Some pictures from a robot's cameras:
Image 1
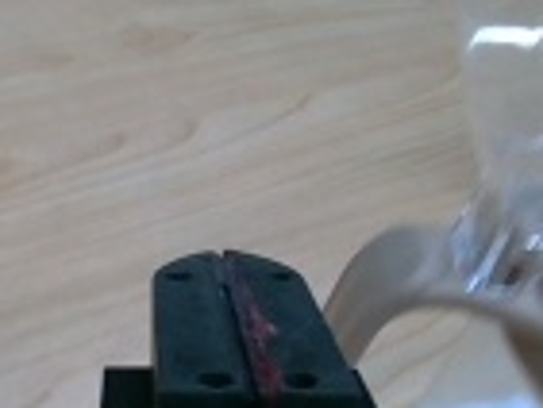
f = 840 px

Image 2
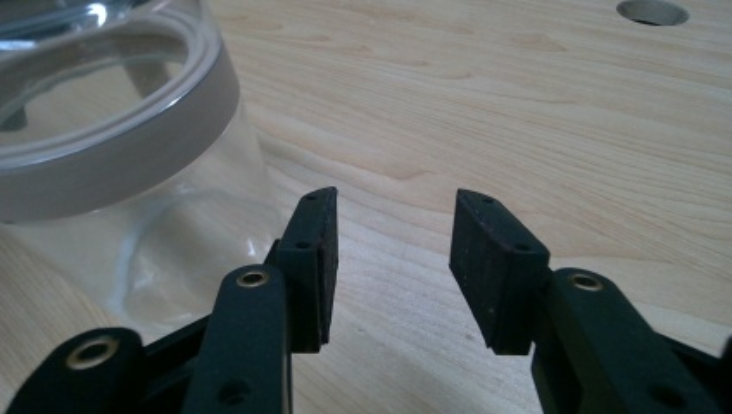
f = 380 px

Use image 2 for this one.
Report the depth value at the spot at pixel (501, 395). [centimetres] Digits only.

13

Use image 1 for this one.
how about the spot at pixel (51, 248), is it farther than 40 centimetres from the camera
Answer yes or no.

no

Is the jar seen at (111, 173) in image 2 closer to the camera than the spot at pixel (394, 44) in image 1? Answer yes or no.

yes

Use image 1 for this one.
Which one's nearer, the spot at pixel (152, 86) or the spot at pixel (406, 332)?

spot at pixel (406, 332)

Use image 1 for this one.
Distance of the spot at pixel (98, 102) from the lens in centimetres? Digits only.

32

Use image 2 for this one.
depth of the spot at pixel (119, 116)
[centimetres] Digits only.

8

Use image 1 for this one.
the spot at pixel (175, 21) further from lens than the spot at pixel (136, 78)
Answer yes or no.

yes

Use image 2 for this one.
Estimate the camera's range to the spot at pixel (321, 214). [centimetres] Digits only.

9

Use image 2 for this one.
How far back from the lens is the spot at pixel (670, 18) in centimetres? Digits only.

28

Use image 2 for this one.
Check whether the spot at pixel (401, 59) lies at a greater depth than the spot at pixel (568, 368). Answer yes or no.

yes

